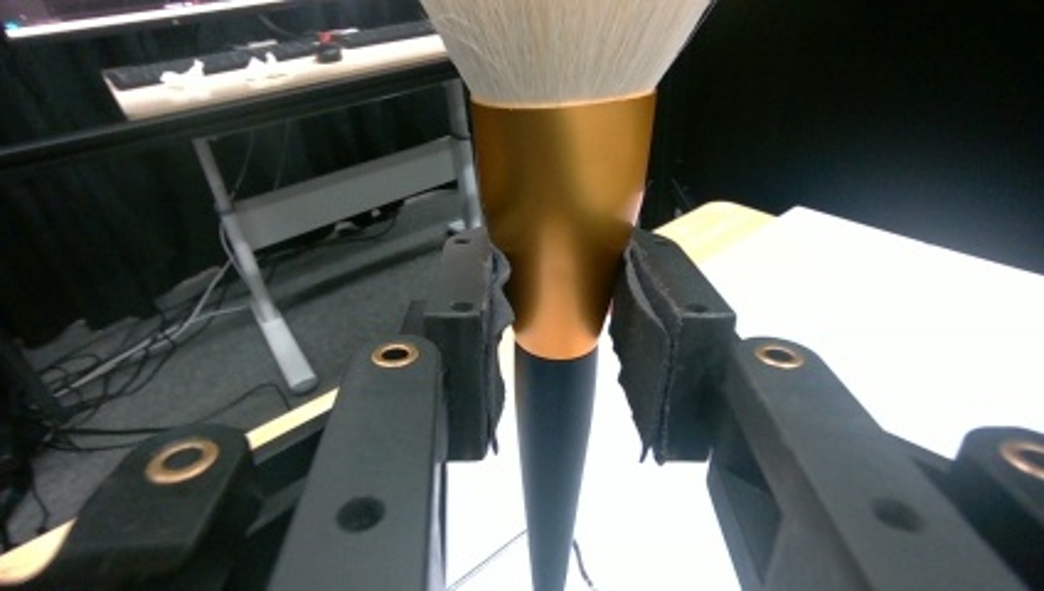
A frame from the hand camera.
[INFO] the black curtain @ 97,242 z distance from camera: 161.6 cm
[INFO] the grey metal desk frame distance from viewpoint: 160.9 cm
